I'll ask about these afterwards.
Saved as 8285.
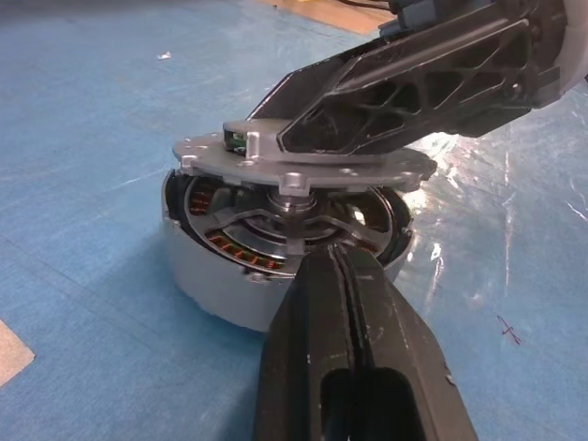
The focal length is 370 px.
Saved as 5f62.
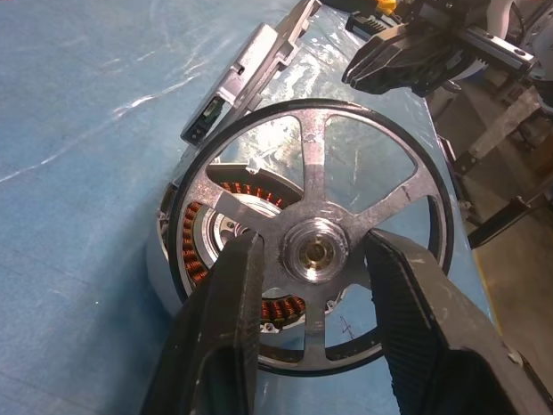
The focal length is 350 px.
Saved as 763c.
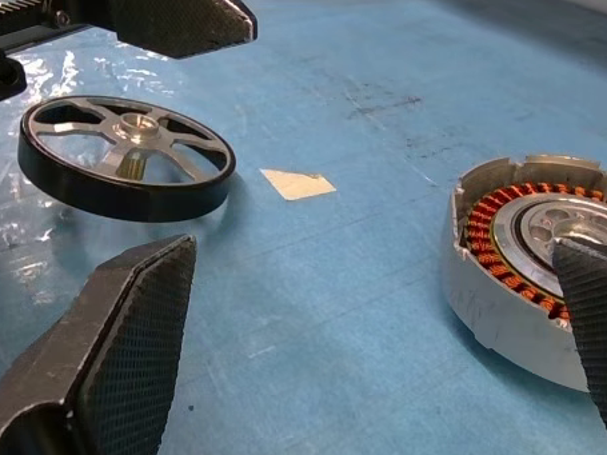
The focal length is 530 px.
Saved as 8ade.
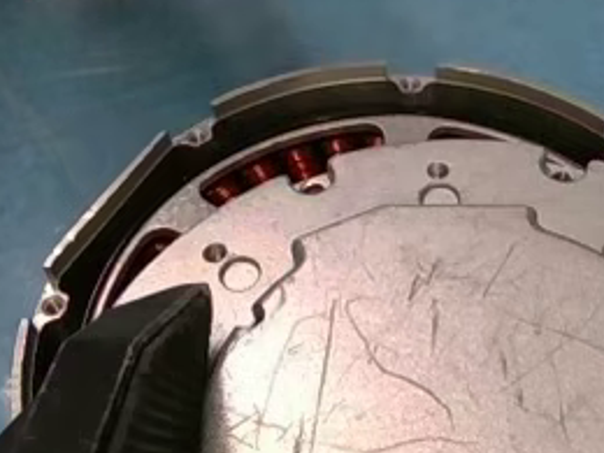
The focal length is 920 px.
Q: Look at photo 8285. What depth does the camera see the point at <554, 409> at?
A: It's 0.122 meters away.
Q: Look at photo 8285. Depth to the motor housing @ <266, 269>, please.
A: The camera is 0.106 meters from the motor housing @ <266, 269>.
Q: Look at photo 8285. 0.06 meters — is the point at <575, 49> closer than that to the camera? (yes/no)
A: No.
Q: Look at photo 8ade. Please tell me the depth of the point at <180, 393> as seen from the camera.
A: I'd say 0.086 meters.
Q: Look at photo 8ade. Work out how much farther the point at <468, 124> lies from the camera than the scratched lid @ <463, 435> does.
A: The gap is 0.047 meters.
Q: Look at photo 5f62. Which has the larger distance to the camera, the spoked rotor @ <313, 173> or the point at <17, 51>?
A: That's the point at <17, 51>.
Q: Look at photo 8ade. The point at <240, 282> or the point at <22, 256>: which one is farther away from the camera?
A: The more distant is the point at <22, 256>.
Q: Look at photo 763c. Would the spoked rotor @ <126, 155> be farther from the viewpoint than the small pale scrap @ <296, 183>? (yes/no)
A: No.
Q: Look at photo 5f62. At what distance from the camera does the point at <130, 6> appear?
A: That's 0.333 meters.
